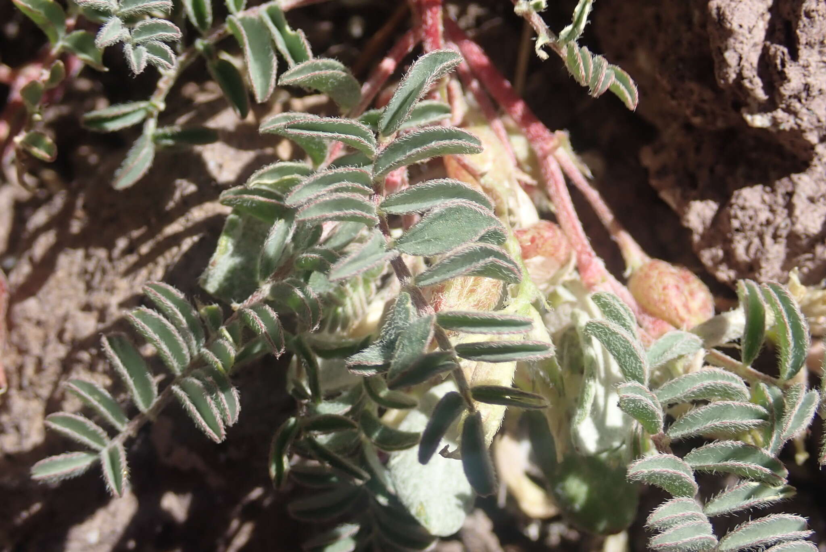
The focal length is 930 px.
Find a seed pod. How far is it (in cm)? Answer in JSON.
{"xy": [672, 293], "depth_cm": 9.7}
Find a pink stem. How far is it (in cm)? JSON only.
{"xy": [548, 169], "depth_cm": 10.4}
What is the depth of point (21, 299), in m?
0.112
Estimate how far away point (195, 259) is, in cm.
10.6
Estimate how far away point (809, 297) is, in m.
0.098
